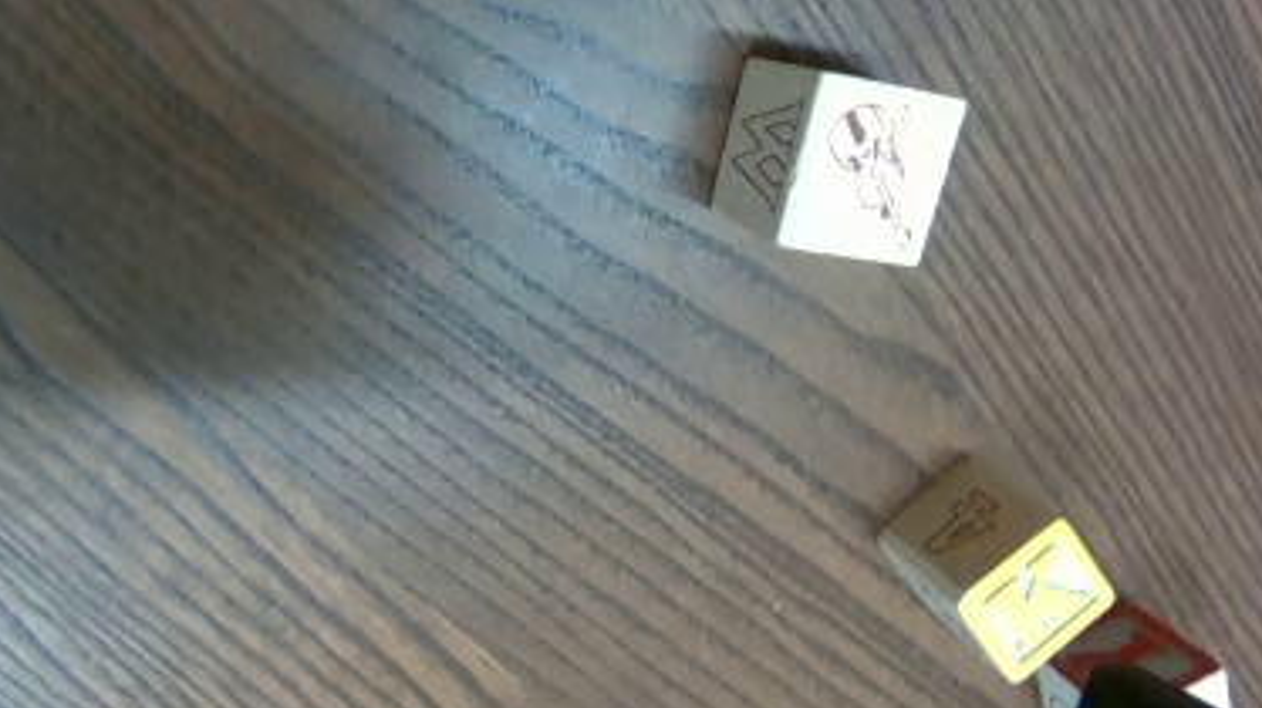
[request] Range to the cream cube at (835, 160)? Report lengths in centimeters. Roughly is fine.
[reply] 19 cm, roughly.
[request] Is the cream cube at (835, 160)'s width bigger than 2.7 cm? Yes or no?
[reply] yes
